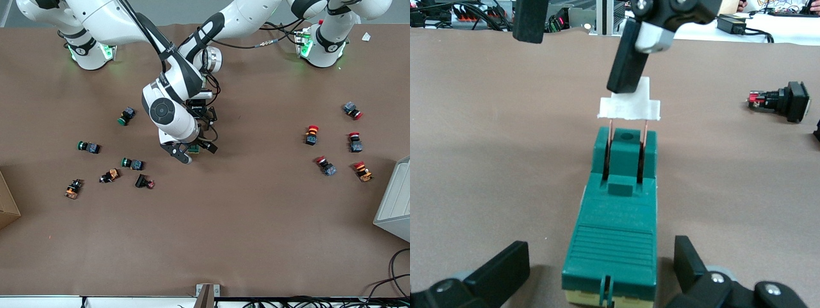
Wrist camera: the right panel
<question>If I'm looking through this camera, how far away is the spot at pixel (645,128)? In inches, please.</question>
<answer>Depth: 6.9 in.</answer>
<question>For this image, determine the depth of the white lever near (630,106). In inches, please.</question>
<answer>6.5 in from the camera.</answer>
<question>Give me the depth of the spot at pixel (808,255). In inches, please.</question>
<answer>The spot at pixel (808,255) sits about 6.1 in away.</answer>
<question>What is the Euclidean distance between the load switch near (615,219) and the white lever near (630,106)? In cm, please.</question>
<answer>About 7.4 cm, straight-line.</answer>
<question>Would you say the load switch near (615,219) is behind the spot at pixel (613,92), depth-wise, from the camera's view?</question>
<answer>no</answer>
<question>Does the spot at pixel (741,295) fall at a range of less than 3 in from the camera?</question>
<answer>no</answer>
